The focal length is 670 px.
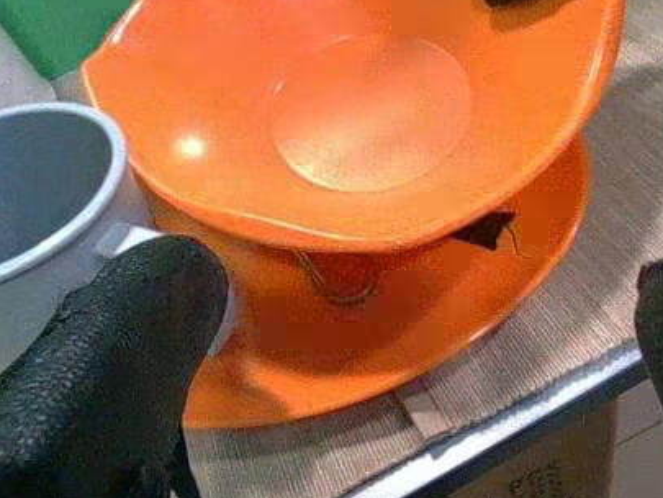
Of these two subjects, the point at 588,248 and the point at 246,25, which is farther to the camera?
the point at 246,25

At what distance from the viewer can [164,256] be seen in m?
0.09

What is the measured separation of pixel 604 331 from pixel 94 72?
0.690 ft

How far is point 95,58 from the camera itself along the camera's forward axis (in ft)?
0.88

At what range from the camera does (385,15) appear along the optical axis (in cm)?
30.8

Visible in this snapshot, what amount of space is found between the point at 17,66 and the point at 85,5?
0.238 feet

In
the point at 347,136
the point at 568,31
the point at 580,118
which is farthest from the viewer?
the point at 347,136

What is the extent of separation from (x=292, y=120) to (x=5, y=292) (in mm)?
152

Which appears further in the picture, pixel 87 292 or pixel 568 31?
pixel 568 31

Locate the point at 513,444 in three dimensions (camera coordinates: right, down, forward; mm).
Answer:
(58, 62, 212)

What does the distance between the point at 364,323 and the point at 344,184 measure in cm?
6.3

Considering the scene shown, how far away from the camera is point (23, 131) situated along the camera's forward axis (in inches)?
9.13

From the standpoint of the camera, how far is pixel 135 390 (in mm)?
74

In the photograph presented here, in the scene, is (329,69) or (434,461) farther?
(329,69)

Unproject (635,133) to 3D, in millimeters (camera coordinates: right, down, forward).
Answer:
(123, -46, 262)

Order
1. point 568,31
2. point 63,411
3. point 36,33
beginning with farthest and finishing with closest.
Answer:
point 36,33 > point 568,31 > point 63,411

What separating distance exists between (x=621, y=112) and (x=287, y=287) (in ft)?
0.51

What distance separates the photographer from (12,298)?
183 millimetres

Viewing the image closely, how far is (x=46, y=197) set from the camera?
24.0 centimetres

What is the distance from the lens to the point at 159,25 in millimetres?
288

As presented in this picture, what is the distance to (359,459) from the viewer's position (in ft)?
0.71

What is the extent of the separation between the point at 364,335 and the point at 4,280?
113mm

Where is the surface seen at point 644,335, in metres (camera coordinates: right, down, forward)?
(0.046, 0.013, 0.097)
